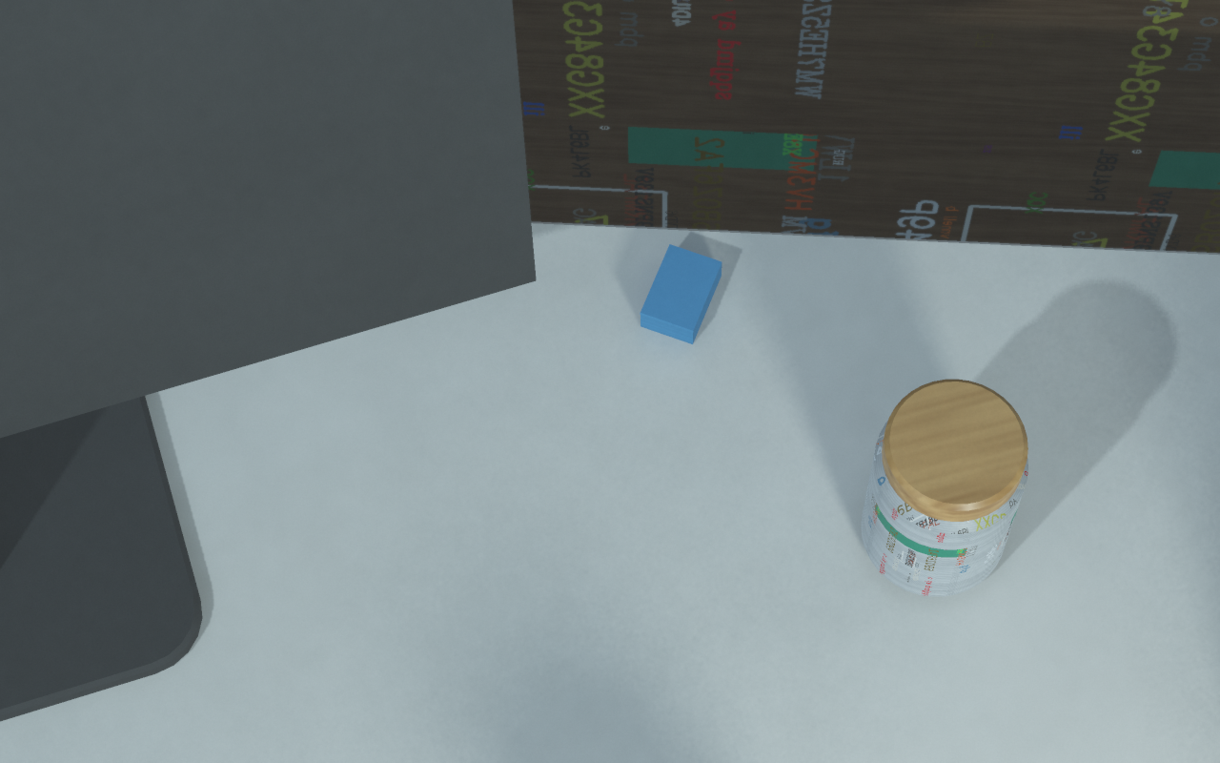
- closer to camera (the jar seen at 945,487 vs the spot at pixel 675,216): the jar seen at 945,487
- the block seen at 681,294 observed depth: 1139 mm
- farther item, the spot at pixel 142,173 vs the spot at pixel 361,498: the spot at pixel 361,498
- the spot at pixel 226,406 depth value: 1135 mm
- the block seen at 681,294–the jar seen at 945,487 distance: 180 mm
- the spot at pixel 905,439 camera range: 1019 mm
- depth reading for the spot at pixel 1198,58: 1589 mm
